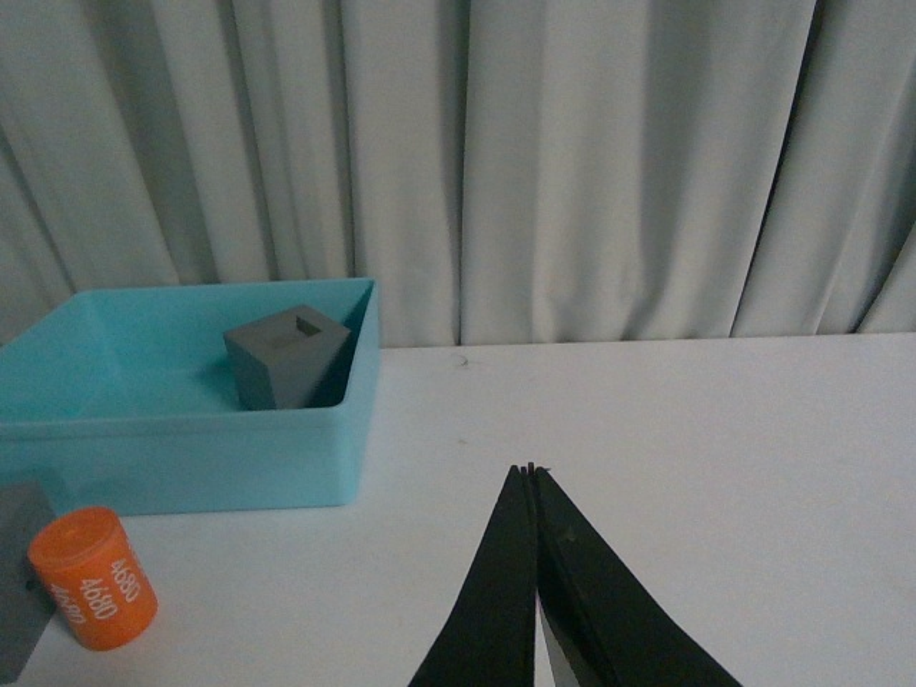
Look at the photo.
[INFO] the orange cylinder end-to-end length: 93 millimeters
